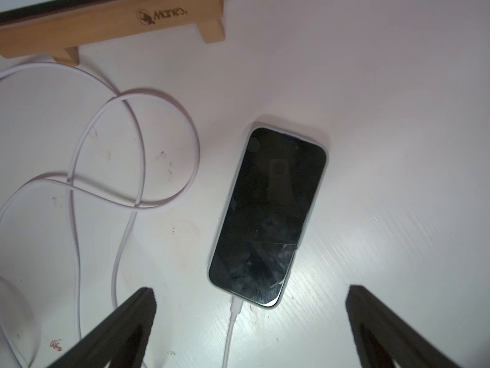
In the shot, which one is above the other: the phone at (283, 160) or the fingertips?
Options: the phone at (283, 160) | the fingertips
the phone at (283, 160)

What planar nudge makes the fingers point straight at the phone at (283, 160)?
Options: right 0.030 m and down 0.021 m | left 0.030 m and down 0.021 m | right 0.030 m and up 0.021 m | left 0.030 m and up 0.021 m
right 0.030 m and up 0.021 m

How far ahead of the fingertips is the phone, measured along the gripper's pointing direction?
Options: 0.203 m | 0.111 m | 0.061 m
0.111 m

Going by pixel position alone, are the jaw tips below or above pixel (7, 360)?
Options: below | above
above

